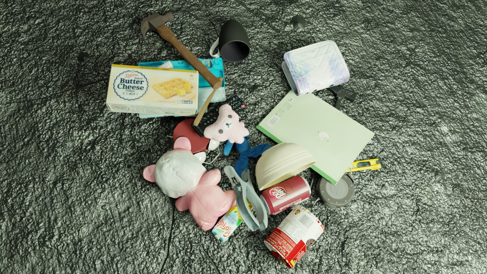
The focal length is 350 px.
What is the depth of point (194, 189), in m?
0.772
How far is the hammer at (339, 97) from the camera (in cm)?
93.1
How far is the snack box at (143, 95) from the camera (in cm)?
84.1
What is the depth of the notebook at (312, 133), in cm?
91.2
